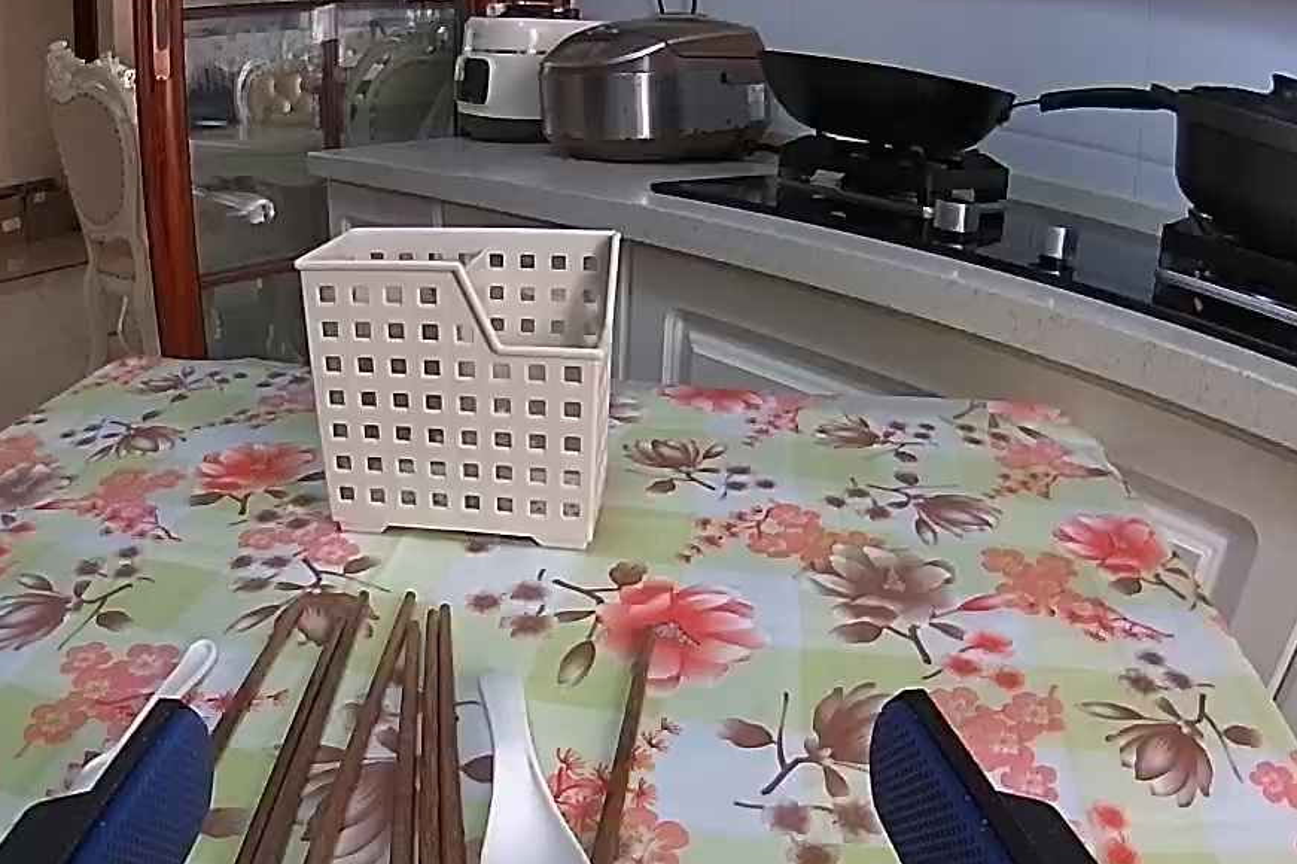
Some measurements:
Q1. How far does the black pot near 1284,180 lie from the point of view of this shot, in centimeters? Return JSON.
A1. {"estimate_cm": 56.1}

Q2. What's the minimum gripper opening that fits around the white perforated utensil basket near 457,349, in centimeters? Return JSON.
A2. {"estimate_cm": 14.5}

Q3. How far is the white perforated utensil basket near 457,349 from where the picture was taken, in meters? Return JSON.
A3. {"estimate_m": 0.429}

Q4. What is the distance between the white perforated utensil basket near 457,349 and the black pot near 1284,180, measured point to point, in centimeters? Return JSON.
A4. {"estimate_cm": 70.3}

